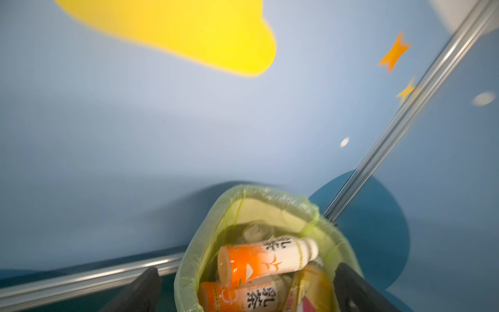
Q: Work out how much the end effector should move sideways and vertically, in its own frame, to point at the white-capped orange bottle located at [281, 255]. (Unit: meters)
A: Right by 0.058 meters, then down by 0.158 meters
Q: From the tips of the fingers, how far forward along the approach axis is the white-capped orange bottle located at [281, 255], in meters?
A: 0.130 meters
